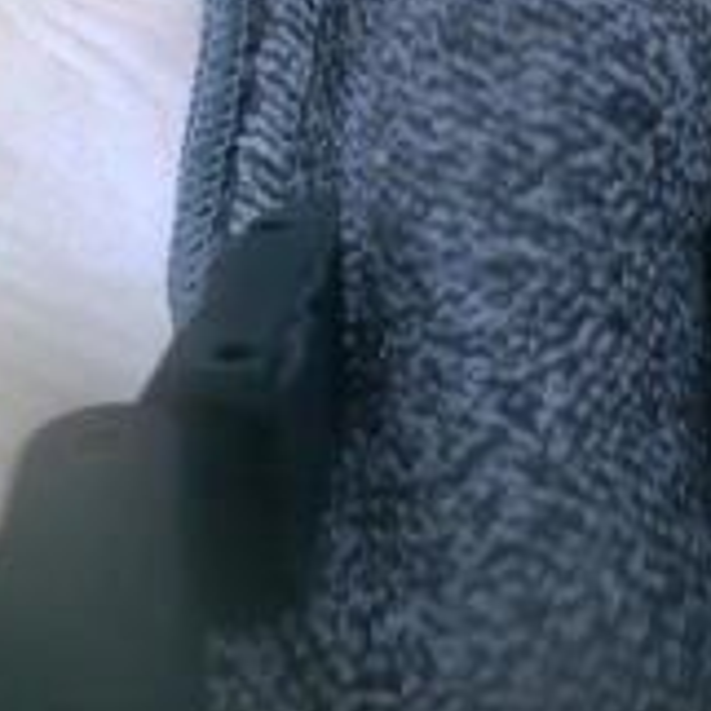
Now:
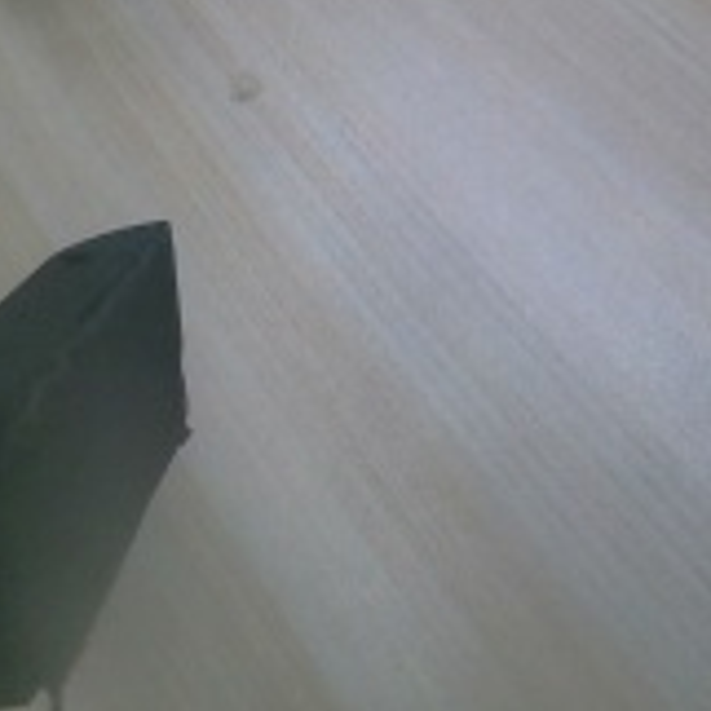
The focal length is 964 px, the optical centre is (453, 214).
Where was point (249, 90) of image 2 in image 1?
out of view
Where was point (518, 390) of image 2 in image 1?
out of view
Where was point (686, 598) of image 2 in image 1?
out of view
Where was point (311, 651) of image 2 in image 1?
out of view
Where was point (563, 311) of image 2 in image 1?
out of view
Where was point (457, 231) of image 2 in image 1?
out of view
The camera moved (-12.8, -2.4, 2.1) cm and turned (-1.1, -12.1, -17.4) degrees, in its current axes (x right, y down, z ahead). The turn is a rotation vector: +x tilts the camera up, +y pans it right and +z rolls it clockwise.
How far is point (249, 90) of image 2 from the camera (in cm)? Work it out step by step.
Match in image 1: out of view, so can't triangulate
Depth by eye ≈ 17.1 cm
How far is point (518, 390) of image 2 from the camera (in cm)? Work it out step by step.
Match in image 1: out of view, so can't triangulate
Depth by eye ≈ 13.9 cm
